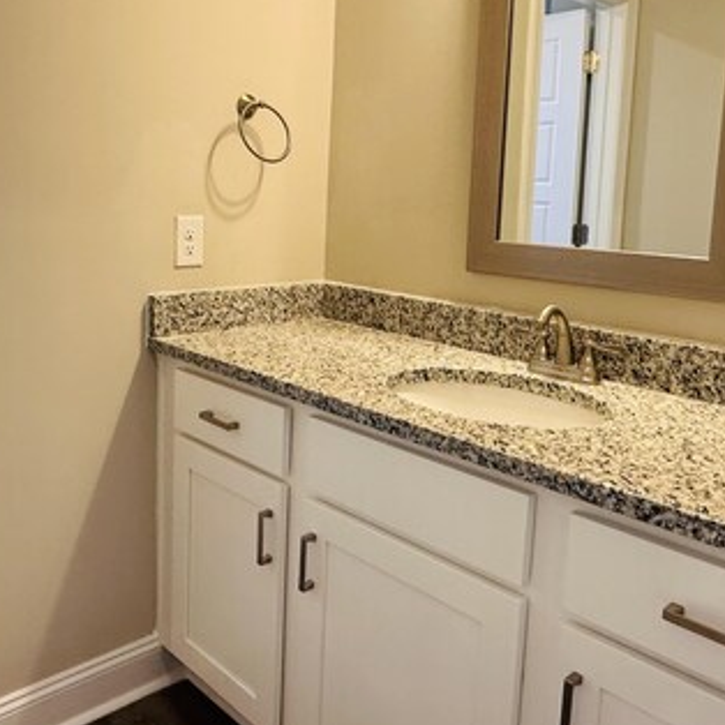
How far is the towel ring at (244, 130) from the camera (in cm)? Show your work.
Edges: (246, 93), (277, 164)
Actual size ≈ 18.9 cm
Size in the image = √((277 − 246)² + (164 − 93)²) = 77 px
Focal length ≈ 750 px
Distance = focal length × actual size ÷ size in the image = 750 × 18.9 ÷ 77 = 184.1 cm
